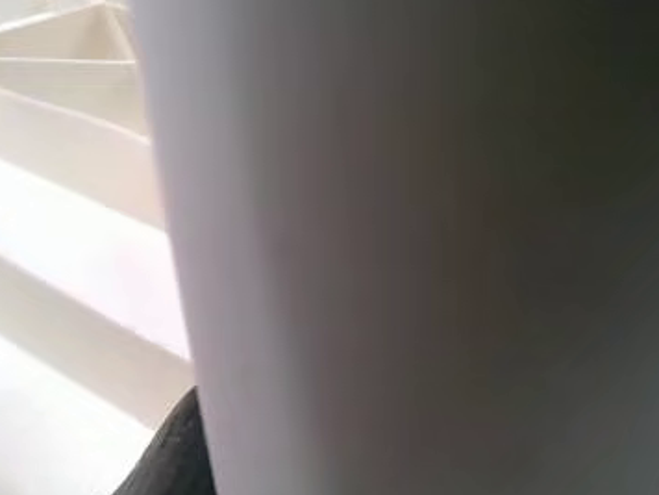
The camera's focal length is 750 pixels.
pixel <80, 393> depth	211 mm
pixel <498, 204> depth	49 mm
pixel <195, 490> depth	62 mm
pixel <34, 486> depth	175 mm
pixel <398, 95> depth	48 mm
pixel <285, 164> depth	53 mm
